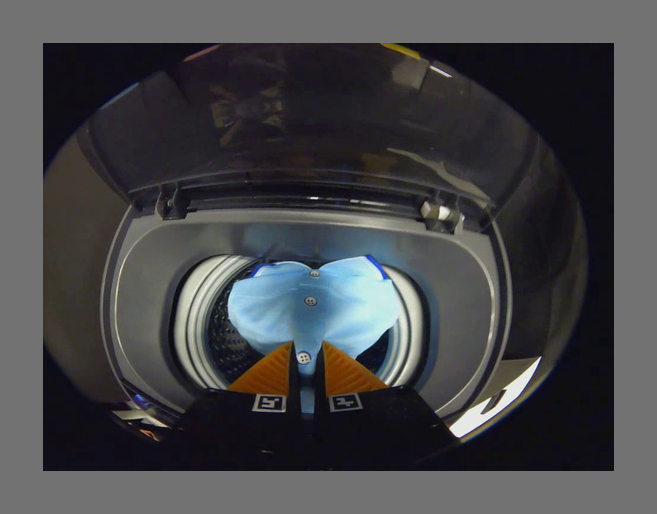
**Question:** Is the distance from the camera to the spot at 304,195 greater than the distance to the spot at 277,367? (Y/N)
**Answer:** Y

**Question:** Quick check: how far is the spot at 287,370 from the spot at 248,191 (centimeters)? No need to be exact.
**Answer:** roughly 20 centimeters

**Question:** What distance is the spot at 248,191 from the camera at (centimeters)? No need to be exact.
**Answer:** roughly 19 centimeters

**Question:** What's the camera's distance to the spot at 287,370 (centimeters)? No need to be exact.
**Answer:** roughly 10 centimeters

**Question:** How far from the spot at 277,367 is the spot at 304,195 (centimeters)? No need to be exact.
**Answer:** roughly 18 centimeters

